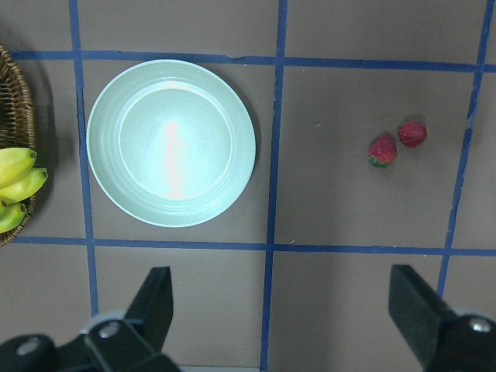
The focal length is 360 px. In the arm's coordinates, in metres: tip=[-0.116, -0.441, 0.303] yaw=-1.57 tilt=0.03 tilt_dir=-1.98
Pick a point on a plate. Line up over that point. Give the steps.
Plate: pixel (171, 137)
Going straight down, the gripper lands at: (262, 163)
Error right in the picture ~ -0.110 m
Error up in the picture ~ 0.035 m
Picture right, in the arm's axes = (cos(yaw), sin(yaw)) = (cos(-1.57), sin(-1.57)) = (0.001, -1.000)
Picture up, in the arm's axes = (-sin(yaw), cos(yaw)) = (1.000, 0.001)
Move = error right * picture right + error up * picture up = -0.110 * (0.001, -1.000) + 0.035 * (1.000, 0.001) = (0.035, 0.110) m
New position = tip + move = (-0.116, -0.441) + (0.035, 0.110) = (-0.081, -0.331) m
Distance to move = sqrt(0.035**2 + 0.110**2) = 0.115 m
Lined up before moving (within 0.02 m)? 0.115 >= 0.02, so no
